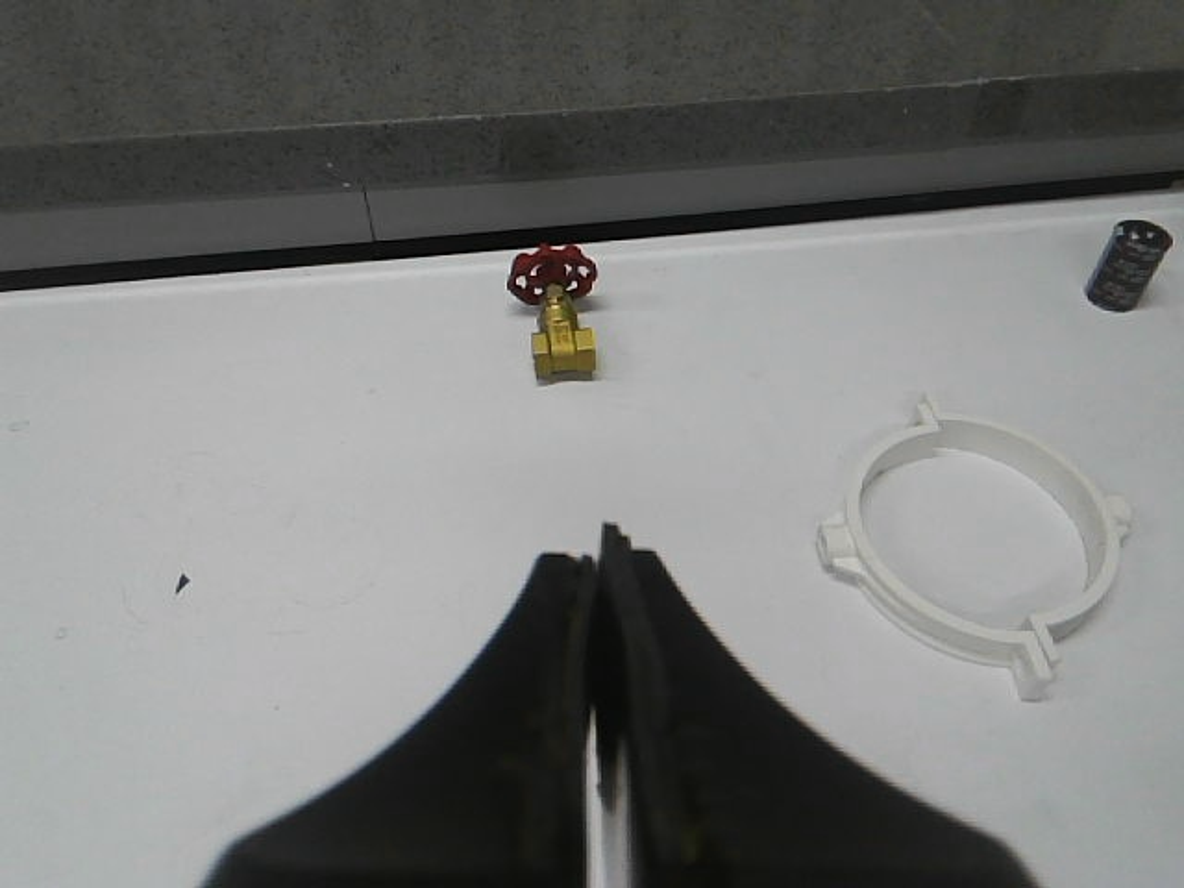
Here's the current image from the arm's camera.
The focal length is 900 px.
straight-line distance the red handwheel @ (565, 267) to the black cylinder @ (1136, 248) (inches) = 12.4
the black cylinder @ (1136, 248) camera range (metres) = 0.500
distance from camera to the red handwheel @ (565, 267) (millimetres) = 520
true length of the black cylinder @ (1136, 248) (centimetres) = 5.1
